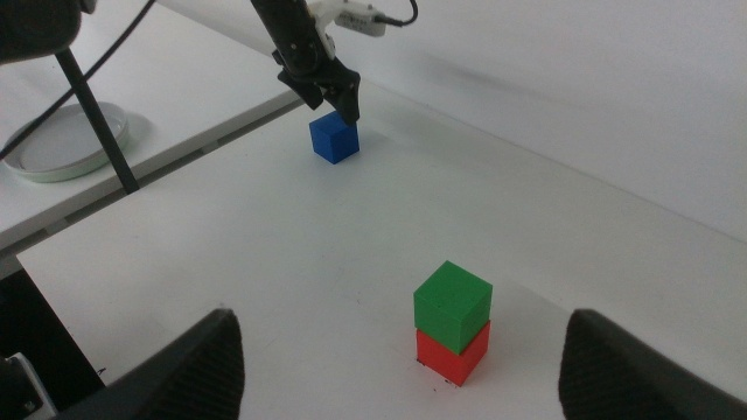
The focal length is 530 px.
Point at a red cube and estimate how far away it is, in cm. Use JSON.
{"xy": [455, 365], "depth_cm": 48.5}
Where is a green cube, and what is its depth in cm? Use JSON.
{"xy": [455, 293], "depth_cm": 45.8}
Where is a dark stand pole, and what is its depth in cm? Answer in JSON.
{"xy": [102, 128], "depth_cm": 66.5}
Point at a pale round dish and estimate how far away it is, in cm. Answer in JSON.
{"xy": [61, 153], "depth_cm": 80.7}
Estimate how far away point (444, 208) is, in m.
0.705
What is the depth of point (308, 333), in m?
0.560
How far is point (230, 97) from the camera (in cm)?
94.1
